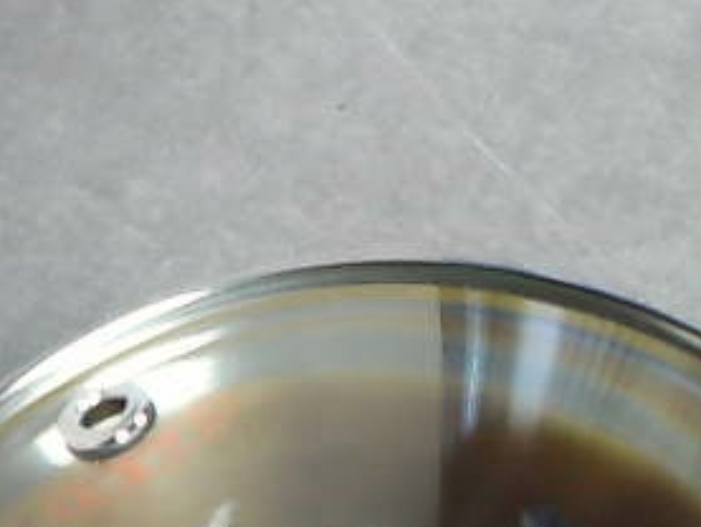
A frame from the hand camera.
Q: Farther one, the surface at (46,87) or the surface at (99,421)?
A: surface at (46,87)
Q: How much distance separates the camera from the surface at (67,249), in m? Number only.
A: 0.366
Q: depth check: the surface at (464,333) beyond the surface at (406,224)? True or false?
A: False.
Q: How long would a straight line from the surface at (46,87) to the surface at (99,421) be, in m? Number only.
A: 0.271
